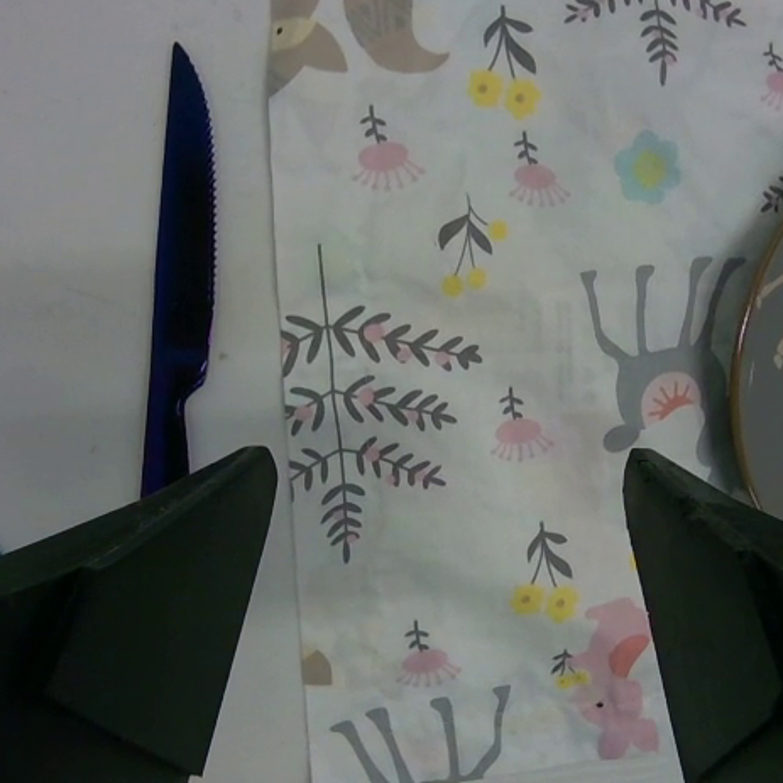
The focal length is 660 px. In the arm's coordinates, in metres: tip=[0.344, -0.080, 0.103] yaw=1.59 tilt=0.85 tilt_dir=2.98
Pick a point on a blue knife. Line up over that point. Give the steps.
Blue knife: pixel (186, 202)
Where the gripper would land: (404, 419)
Gap right in the picture: about -0.076 m
Gap up in the picture: about 0.078 m
Picture right, in the arm's axes = (cos(yaw), sin(yaw)) = (cos(1.59), sin(1.59)) = (-0.019, 1.000)
Picture up, in the arm's axes = (-sin(yaw), cos(yaw)) = (-1.000, -0.019)
Move = gap right * picture right + gap up * picture up = -0.076 * (-0.019, 1.000) + 0.078 * (-1.000, -0.019) = (-0.077, -0.077) m
New position = tip + move = (0.344, -0.080) + (-0.077, -0.077) = (0.267, -0.157) m
Length of the move = sqrt((-0.077)^2 + (-0.077)^2) = 0.109 m
Lined up before moving (within 0.02 m)? 0.109 >= 0.02, so no
